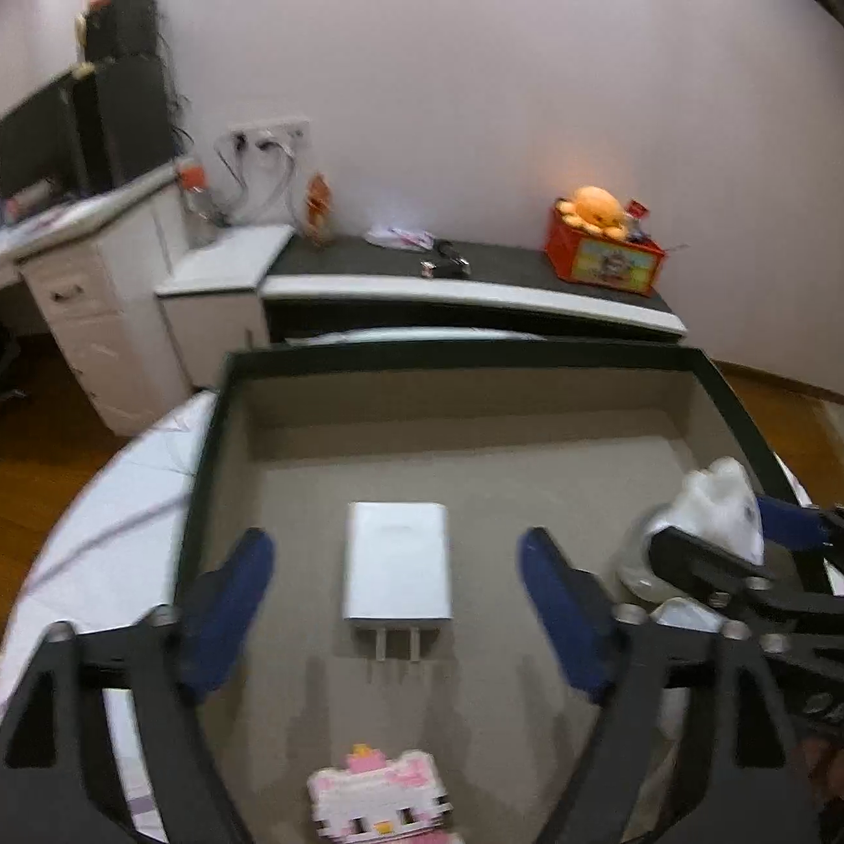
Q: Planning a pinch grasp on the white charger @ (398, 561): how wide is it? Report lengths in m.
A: roughly 0.040 m
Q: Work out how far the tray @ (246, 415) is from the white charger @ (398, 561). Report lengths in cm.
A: roughly 10.6 cm
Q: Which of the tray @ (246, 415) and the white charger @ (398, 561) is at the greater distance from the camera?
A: the tray
